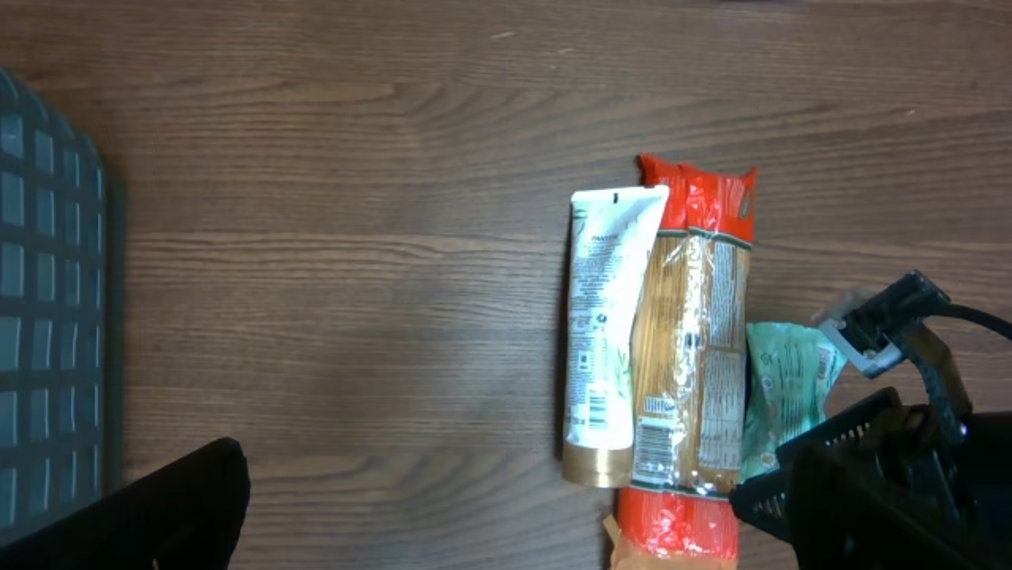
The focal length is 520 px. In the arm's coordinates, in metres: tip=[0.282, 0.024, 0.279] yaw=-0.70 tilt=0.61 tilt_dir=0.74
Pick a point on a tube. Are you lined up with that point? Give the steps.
Tube: at (617, 214)
Where the gripper would land if lowered vertically: (471, 391)
Error right in the picture ≈ 0.103 m
Error up in the picture ≈ 0.128 m
Picture right, in the arm's axes = (cos(yaw), sin(yaw)) = (cos(-0.70), sin(-0.70)) = (0.765, -0.644)
Picture up, in the arm's axes = (-sin(yaw), cos(yaw)) = (0.644, 0.765)
Move = error right · picture right + error up · picture up = 0.103 · (0.765, -0.644) + 0.128 · (0.644, 0.765) = (0.161, 0.032) m
Goal = tip + move = (0.282, 0.024) + (0.161, 0.032) = (0.443, 0.056) m
Length of the move = √(0.161² + 0.032²) = 0.164 m
Lined up (within 0.02 m)? 0.164 ≥ 0.02, so no
